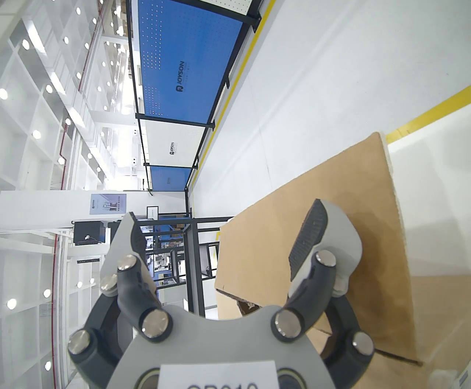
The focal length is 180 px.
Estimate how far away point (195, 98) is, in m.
2.417
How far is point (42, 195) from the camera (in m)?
3.019
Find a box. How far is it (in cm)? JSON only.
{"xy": [395, 307], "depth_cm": 7.7}
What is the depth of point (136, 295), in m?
0.068
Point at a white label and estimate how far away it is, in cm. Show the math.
Pixel: (244, 374)
Endpoints: (159, 374), (276, 374)
Size in pixels = 276 - 159 = 117 px
Actual size ≈ 3.2 cm
Depth = focal length * actual size / size in pixels = 180 * 3.2 / 117 = 4.9 cm
